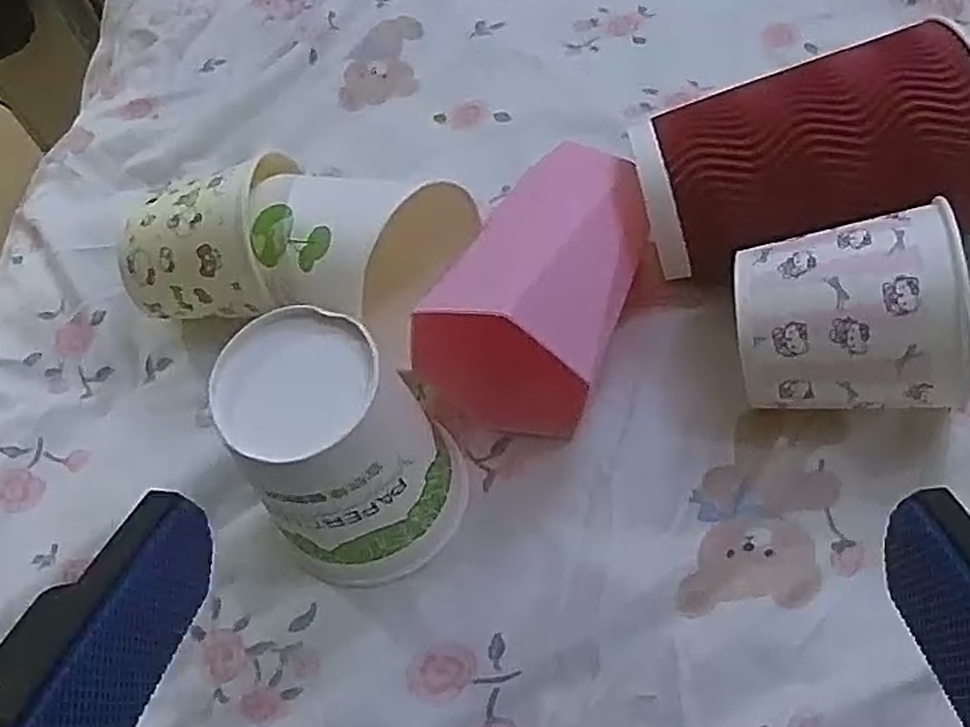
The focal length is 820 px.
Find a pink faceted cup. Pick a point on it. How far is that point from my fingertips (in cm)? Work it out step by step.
Where the fingertips would meet: pixel (554, 491), depth ≈ 12.9 cm
Pink faceted cup: pixel (533, 299), depth ≈ 24.9 cm
Ahead = object depth - fingertip depth = 24.9 - 12.9 = 12.0 cm
Right of the fingertips ≈ -0.5 cm
Down from the fingertips ≈ -2.6 cm
Total distance = √(ahead² + right² + down²) = √(12.0² + (-0.5)² + (-2.6)²) = 12.3 cm
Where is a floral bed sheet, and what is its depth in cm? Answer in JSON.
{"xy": [581, 712], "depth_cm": 21.4}
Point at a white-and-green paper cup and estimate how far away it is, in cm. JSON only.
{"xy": [339, 446], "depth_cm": 21.1}
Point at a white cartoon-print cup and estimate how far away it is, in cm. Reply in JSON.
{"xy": [847, 306], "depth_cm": 23.0}
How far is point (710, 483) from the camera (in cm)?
25.8
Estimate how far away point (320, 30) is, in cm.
46.3
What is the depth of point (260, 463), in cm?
20.8
